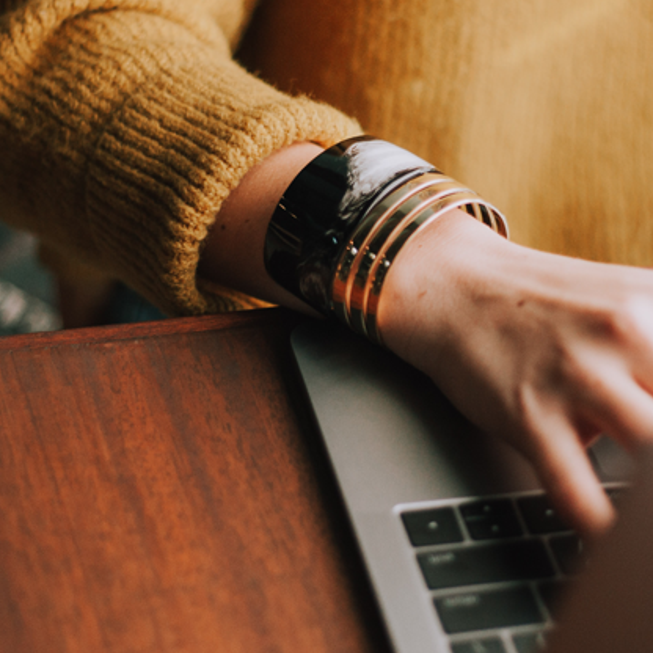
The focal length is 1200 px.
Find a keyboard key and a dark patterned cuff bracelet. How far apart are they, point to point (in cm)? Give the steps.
Keyboard key: at (485, 564), depth ≈ 34.6 cm
Dark patterned cuff bracelet: at (358, 225), depth ≈ 41.5 cm
Gap across the image ≈ 11.2 cm
Depth gap = 41.5 - 34.6 = 6.9 cm
Distance = √(gap across the image² + depth gap²) = √(11.2² + 6.9²) = 13.2 cm
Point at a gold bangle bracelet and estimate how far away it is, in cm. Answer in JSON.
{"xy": [390, 242], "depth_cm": 41.5}
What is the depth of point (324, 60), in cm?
57.5
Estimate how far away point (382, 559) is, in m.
0.341
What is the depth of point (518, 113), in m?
0.618
